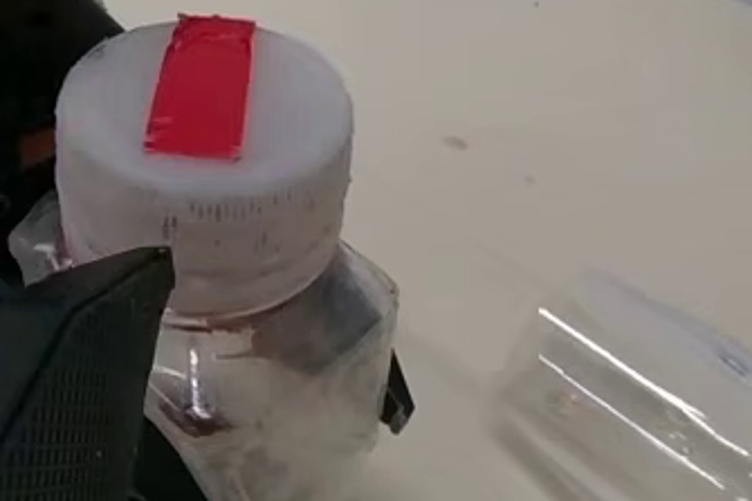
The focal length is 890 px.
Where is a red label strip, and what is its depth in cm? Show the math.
Pixel: (203, 88)
Edges: (159, 81), (248, 92)
Span in the image = √((248 - 159)² + (92 - 81)²) = 90 px
Physical span ≈ 1.2 cm
Distance = focal length · physical span / span in the image = 890 · 1.2 / 90 = 11.9 cm
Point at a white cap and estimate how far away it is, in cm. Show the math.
Pixel: (248, 225)
Edges: (57, 170), (349, 170)
Span in the image = 349 - 57 = 292 px
Physical span ≈ 4.0 cm
Distance = focal length · physical span / span in the image = 890 · 4.0 / 292 = 12.2 cm
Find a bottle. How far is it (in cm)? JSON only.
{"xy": [272, 347], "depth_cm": 13.3}
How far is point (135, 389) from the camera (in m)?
0.091
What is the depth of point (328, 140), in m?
0.123
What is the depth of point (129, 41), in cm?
13.1
